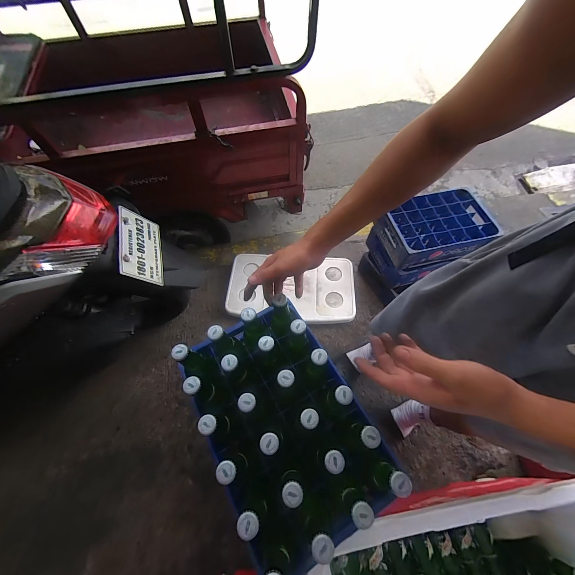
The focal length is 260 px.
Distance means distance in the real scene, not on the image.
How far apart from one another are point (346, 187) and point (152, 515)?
2.059 metres

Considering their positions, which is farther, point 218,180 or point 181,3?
point 181,3

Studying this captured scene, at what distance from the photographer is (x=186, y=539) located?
831 mm

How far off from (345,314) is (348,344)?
0.432 ft

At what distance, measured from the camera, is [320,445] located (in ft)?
1.503

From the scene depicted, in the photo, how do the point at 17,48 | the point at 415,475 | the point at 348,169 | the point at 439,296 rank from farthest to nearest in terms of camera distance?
the point at 348,169 → the point at 17,48 → the point at 415,475 → the point at 439,296

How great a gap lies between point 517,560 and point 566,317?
2.538 ft

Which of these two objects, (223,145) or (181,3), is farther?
(181,3)

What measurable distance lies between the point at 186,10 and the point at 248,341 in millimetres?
1669

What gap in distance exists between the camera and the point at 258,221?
1816 mm

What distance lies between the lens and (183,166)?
98.9 cm

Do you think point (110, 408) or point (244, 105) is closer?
point (110, 408)

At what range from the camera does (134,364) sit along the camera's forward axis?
3.509 feet

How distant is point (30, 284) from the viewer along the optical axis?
536 millimetres

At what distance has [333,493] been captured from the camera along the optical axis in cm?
40.8

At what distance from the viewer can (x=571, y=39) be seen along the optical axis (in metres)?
0.195

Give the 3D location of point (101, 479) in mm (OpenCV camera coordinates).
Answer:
(-630, 650, 876)

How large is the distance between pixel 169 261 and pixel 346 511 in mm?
794

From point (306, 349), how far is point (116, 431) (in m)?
0.901

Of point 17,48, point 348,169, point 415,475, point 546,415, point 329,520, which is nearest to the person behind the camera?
point 546,415

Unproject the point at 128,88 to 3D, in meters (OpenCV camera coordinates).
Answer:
(-0.452, -0.565, 0.733)

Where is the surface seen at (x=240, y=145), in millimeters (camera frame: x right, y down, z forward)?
(-173, -526, 955)

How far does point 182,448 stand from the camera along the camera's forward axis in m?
0.963
